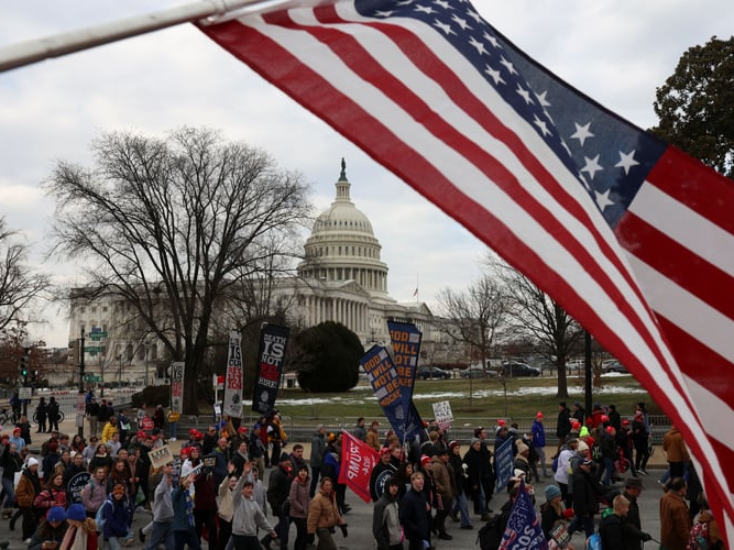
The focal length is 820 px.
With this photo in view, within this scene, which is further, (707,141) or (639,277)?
(707,141)

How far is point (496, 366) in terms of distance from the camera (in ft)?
252

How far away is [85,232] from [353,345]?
34442 millimetres

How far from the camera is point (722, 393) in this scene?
3.82 m

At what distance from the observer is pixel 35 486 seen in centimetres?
1518

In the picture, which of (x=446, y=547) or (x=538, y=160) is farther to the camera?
(x=446, y=547)

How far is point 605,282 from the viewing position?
3.60 meters

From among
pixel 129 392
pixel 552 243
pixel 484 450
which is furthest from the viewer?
pixel 129 392

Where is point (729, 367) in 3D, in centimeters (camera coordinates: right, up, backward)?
(172, -44, -385)

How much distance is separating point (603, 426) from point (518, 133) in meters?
15.6

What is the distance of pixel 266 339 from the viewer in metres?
16.9

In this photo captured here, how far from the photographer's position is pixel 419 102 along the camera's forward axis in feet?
13.3

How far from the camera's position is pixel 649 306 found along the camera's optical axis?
3896 mm

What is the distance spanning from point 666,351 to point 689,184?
105 centimetres

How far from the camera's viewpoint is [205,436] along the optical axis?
788 inches

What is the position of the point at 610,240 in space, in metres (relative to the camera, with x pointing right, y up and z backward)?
(1.18, 0.17, -3.95)

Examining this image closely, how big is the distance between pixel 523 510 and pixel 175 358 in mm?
34077

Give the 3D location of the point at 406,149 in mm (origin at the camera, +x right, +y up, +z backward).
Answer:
(184, 586, -3809)

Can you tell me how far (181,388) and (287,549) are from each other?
16.4 meters

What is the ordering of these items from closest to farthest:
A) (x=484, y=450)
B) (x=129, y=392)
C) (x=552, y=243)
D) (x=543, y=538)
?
(x=552, y=243) < (x=543, y=538) < (x=484, y=450) < (x=129, y=392)

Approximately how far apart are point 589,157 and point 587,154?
2 cm

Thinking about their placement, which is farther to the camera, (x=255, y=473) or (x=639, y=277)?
(x=255, y=473)

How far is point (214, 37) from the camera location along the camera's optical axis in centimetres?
366
